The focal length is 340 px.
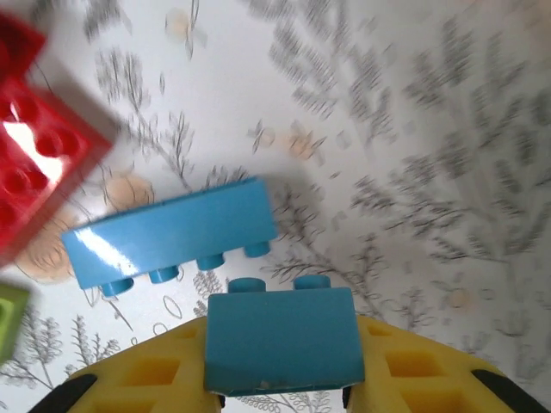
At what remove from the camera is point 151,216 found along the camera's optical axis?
0.337 feet

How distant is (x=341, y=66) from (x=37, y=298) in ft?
0.49

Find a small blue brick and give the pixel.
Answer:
[280, 341]

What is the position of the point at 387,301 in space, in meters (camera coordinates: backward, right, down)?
(-0.145, 0.047, 0.041)

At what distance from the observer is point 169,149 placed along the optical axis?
0.422ft

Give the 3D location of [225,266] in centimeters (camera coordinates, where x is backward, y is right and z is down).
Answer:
(-13.7, -2.2, 2.4)

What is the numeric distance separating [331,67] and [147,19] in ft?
0.23

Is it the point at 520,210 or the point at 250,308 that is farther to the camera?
the point at 520,210

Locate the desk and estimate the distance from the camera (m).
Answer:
(387,129), 0.134 m

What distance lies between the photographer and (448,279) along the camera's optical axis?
14.6 centimetres

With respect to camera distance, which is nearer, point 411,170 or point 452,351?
point 452,351

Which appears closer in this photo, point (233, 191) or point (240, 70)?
point (233, 191)

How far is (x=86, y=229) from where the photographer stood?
3.96 inches

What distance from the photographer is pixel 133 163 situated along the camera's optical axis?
0.421 feet

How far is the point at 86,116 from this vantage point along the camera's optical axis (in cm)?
12.5

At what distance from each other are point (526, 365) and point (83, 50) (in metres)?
0.23

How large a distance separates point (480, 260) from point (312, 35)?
11.8cm

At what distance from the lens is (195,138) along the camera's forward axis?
129 millimetres

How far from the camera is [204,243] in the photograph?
0.344 ft
